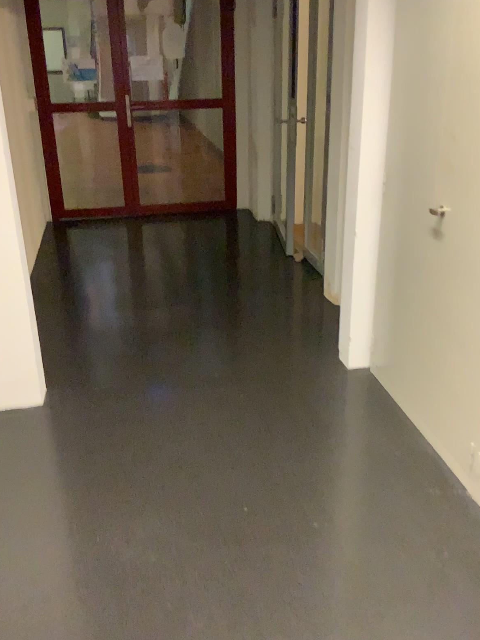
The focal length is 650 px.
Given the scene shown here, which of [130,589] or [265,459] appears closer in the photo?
[130,589]

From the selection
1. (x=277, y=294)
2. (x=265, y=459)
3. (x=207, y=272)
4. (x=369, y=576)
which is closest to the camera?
(x=369, y=576)

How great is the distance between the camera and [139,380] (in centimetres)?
329

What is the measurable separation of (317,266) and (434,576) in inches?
121

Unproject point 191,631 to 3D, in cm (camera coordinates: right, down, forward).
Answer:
(-14, 89, 187)

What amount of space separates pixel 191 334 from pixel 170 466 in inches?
51.5

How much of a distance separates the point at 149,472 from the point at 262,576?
693 millimetres

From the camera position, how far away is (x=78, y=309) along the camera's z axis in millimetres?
4176

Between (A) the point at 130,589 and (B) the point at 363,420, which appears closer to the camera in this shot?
(A) the point at 130,589

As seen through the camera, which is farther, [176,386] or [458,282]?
[176,386]

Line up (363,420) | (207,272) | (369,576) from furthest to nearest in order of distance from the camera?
1. (207,272)
2. (363,420)
3. (369,576)

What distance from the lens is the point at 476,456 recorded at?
2306mm

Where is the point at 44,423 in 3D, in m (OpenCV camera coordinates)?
(-0.87, 0.46, 2.91)

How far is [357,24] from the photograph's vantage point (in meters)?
2.73

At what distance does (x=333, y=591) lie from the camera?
1.99 metres

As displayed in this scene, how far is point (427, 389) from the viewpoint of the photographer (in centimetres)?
265

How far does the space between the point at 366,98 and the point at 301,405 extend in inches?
55.3

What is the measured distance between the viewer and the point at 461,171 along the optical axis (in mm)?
2221

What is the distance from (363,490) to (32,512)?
1214 mm

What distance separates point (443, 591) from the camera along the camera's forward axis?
199 centimetres

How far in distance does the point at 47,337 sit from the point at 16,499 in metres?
1.53

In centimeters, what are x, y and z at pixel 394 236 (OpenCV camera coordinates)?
(68, -37, 284)

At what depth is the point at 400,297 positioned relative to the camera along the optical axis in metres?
2.85
